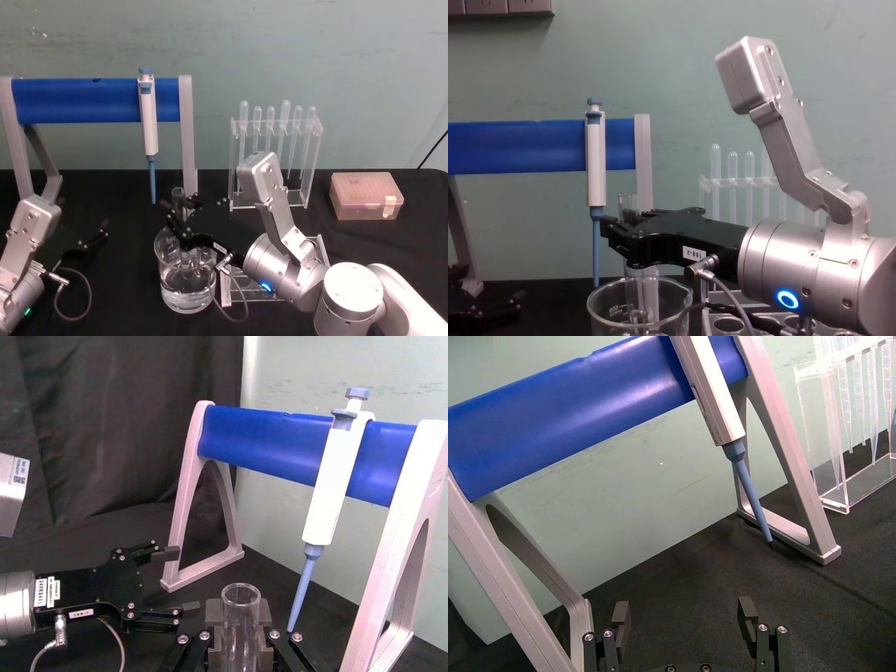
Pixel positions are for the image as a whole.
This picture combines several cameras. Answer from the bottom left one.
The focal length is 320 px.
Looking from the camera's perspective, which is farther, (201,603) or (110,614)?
(201,603)

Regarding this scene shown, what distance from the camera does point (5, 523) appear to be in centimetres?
19.7

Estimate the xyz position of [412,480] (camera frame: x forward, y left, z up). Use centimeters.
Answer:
(25.1, -14.8, 1.9)

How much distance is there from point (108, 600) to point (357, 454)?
26.8cm

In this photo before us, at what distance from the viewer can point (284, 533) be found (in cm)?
97.2

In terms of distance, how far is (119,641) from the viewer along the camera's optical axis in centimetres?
32.8

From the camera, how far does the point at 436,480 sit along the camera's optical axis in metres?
0.26

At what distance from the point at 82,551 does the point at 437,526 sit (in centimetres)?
71.1

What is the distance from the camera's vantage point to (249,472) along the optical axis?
1.01 m

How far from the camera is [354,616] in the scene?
0.46m

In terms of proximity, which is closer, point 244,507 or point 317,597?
point 317,597

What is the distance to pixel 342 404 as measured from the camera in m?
0.72

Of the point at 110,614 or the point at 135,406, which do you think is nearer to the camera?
the point at 110,614

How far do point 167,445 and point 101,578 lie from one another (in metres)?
0.54

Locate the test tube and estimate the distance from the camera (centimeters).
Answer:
[242,622], 14.2 centimeters

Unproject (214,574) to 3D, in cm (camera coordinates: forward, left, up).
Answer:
(54.8, 1.6, -12.2)

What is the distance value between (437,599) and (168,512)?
2.091 feet

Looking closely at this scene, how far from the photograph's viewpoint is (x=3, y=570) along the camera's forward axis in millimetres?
532
